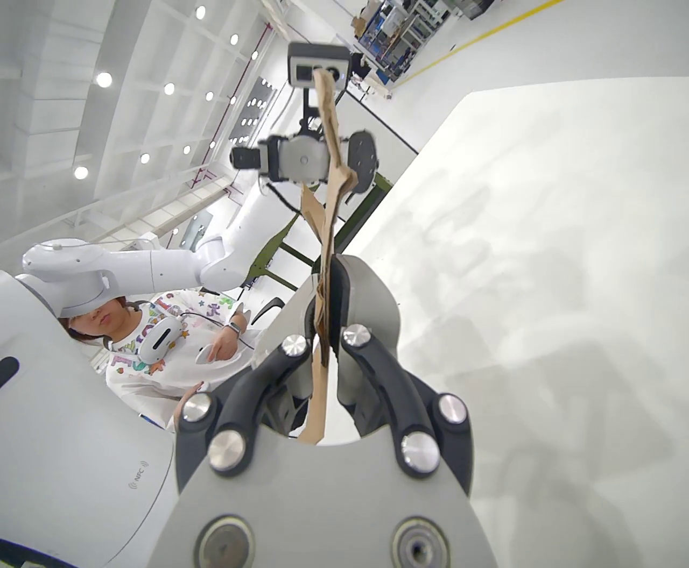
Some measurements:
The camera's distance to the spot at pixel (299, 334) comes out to 93 mm.
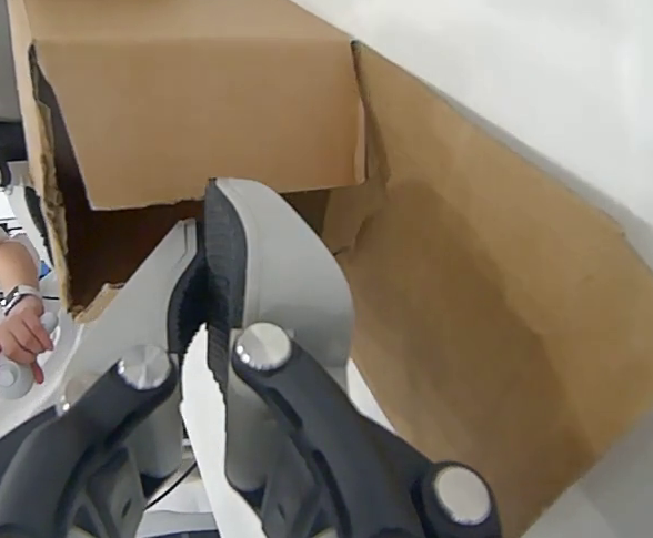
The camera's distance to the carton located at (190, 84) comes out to 116 mm.
